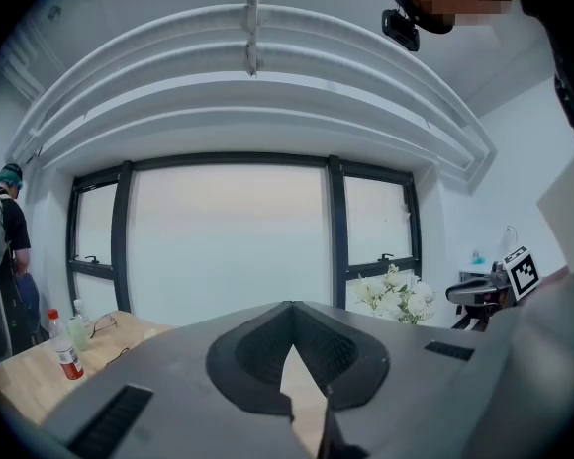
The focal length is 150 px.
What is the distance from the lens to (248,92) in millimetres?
668

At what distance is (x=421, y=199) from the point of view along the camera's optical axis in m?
1.154

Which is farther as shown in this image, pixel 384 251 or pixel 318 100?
pixel 384 251

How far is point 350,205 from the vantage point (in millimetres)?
1095

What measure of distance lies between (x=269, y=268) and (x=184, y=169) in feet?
3.110

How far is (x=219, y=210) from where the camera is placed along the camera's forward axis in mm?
956

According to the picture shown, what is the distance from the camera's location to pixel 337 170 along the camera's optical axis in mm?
1055

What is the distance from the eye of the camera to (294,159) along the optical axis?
3.390 feet

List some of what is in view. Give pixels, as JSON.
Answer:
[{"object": "flowers", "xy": [394, 295]}, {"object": "person", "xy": [16, 226]}]

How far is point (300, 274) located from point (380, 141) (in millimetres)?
1076

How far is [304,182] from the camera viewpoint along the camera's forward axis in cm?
107.8

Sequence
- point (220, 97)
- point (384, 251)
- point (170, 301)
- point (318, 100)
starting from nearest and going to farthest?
1. point (220, 97)
2. point (318, 100)
3. point (170, 301)
4. point (384, 251)

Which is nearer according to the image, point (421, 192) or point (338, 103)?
point (338, 103)

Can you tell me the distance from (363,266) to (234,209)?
3.379ft

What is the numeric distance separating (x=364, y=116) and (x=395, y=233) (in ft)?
3.294

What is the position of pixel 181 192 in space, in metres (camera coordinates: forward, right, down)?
(0.918, -0.745, -0.262)

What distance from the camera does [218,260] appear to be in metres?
0.928

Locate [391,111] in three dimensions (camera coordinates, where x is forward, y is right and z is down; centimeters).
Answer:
(74.7, 72.4, -82.6)
